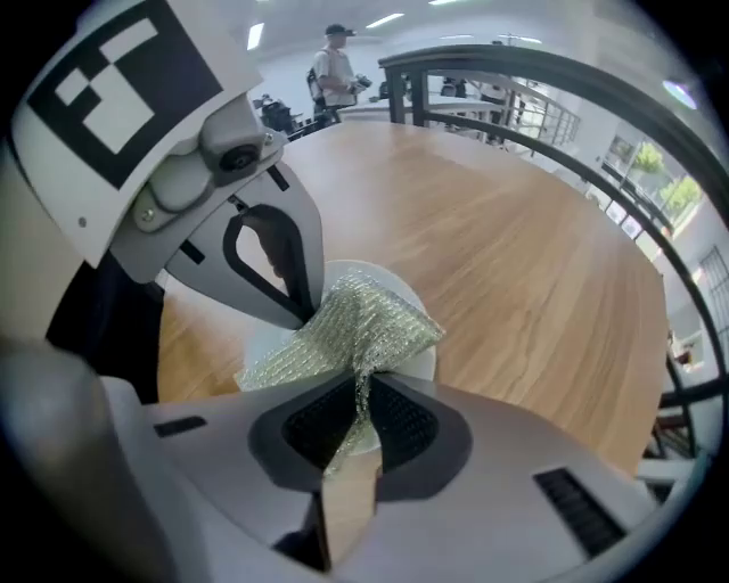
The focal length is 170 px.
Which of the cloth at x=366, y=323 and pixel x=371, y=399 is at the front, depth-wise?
Pixel x=371, y=399, by the look of it.

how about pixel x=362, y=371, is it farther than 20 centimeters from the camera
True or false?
False.

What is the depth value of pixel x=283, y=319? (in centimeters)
I'd say 11.6 centimeters.

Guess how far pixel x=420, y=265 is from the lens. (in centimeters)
That's 16.1 centimeters.

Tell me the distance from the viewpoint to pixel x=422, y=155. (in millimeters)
Pixel x=422, y=155 sits about 290 millimeters away.

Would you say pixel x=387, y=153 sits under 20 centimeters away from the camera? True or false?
False.

